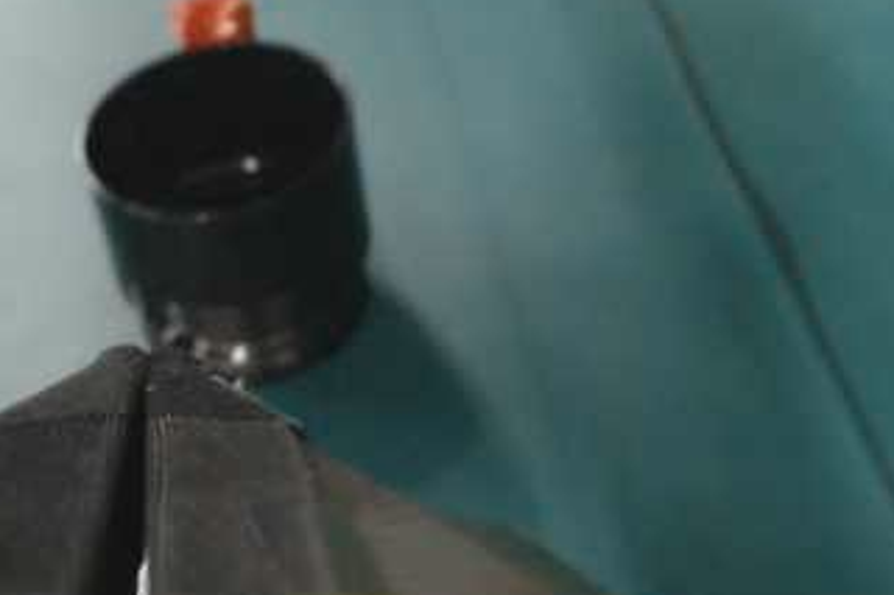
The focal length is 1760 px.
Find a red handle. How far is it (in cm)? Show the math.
Pixel: (210, 15)
Opposite edges: (175, 24), (252, 12)
Span in the image = √((252 − 175)² + (24 − 12)²) = 78 px
Real span ≈ 2.3 cm
Depth = focal length × real span ÷ span in the image = 1760 × 2.3 ÷ 78 = 51.9 cm
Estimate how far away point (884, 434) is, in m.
0.425
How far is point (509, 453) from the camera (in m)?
0.443
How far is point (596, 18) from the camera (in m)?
0.562
